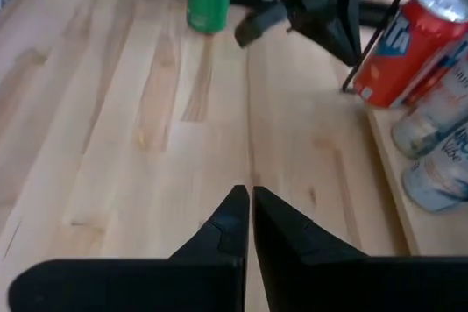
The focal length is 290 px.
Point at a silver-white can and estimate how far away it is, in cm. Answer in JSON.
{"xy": [464, 167], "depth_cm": 23.2}
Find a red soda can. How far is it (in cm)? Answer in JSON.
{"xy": [428, 25], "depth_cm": 27.3}
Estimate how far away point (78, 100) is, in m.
0.35
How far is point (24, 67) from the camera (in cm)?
36.5
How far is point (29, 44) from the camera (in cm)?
38.8
